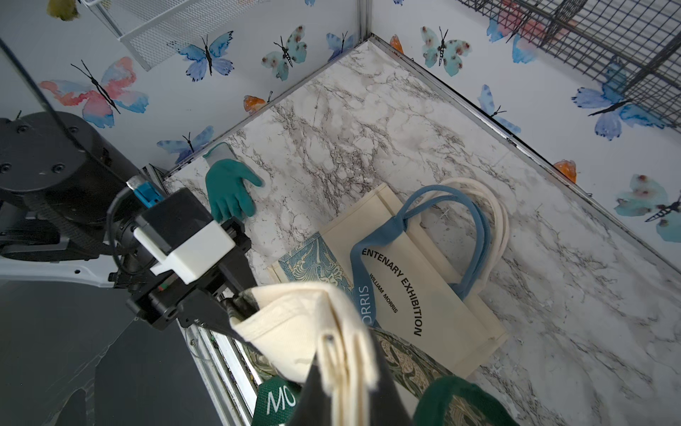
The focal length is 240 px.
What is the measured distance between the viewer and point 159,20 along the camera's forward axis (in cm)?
33.0

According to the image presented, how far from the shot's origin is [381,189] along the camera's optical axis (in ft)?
1.764

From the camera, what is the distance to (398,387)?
0.399ft

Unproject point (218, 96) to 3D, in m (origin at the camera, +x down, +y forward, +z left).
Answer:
(-0.283, 0.629, 0.327)

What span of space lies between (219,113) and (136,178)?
0.601 meters

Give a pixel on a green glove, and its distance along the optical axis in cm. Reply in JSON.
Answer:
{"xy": [228, 188], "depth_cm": 56.7}

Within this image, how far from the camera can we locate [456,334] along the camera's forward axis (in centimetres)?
42.6

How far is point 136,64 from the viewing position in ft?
1.581

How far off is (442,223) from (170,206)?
0.498m

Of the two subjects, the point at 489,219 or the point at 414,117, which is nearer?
the point at 489,219

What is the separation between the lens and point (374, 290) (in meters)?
0.469

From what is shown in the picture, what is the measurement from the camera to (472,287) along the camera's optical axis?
45.9cm

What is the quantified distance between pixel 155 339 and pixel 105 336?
0.112m

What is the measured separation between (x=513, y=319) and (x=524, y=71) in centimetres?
46.9

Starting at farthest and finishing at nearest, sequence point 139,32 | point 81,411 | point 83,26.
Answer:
point 81,411 → point 83,26 → point 139,32

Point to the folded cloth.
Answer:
[295, 325]

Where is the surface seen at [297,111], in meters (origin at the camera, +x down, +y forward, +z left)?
(-0.257, 0.655, 0.124)

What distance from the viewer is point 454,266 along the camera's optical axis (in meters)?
0.488
